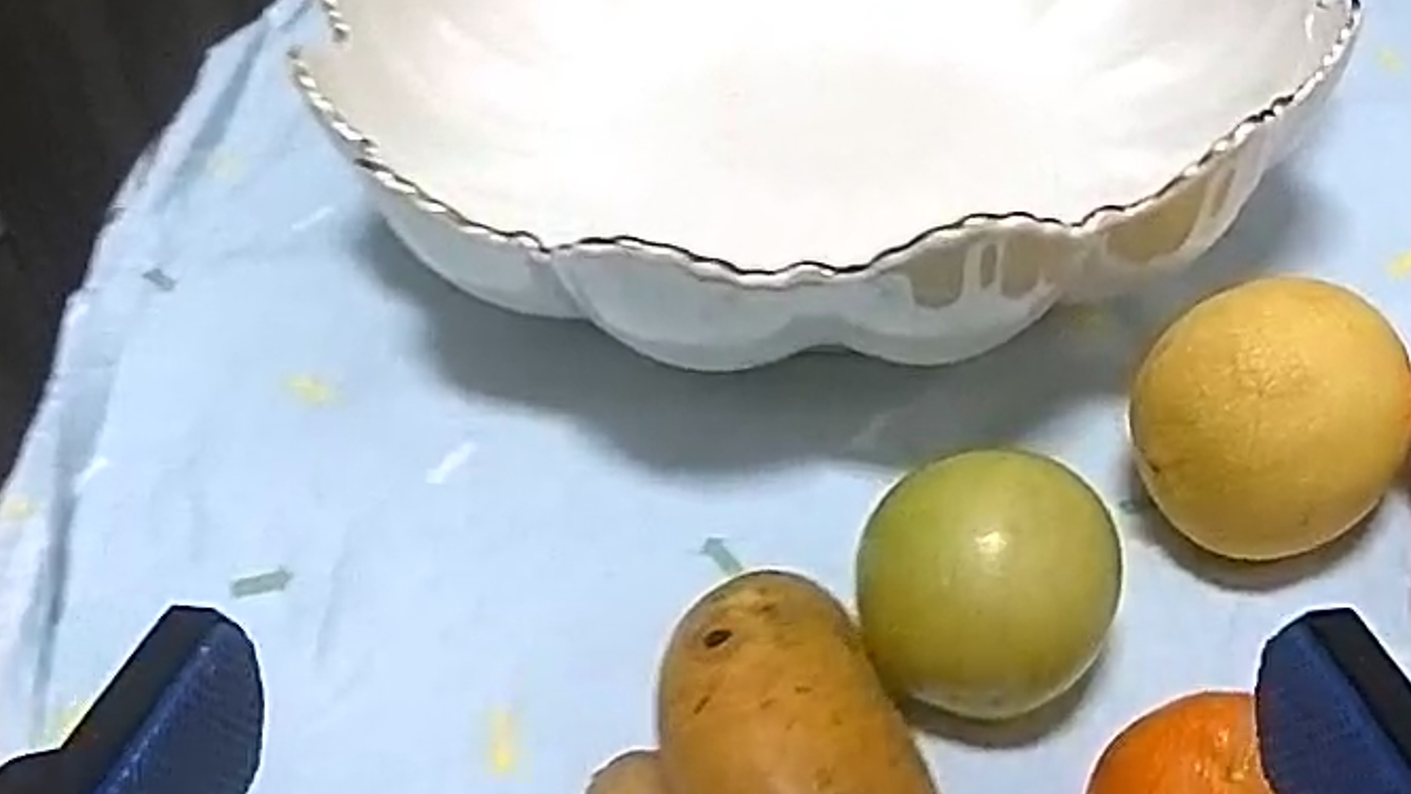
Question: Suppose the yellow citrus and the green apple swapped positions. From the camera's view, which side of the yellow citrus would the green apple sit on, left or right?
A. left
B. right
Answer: B

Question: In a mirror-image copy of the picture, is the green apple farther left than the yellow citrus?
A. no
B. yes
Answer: A

